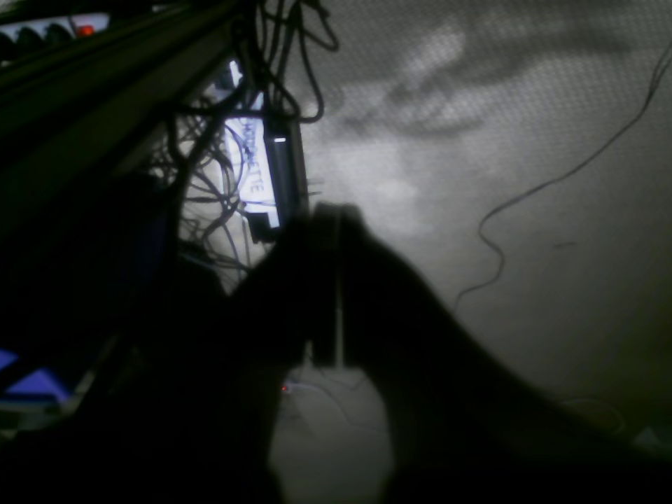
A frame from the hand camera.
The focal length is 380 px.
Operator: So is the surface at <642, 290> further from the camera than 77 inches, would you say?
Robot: No
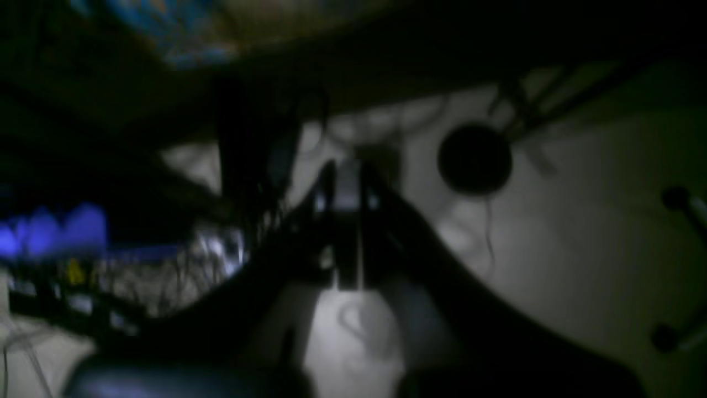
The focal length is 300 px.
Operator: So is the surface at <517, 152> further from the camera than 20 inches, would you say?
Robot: No
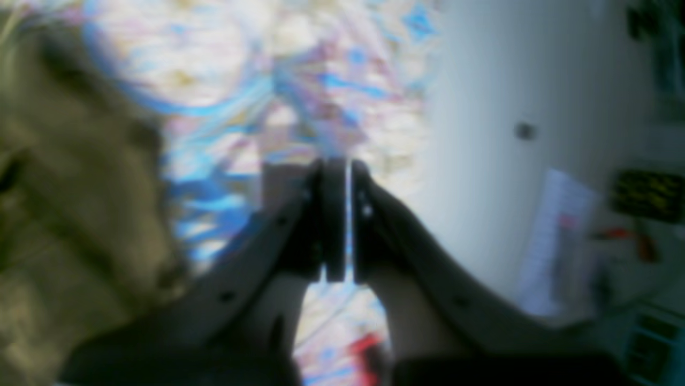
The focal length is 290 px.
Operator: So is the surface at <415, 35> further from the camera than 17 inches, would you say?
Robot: No
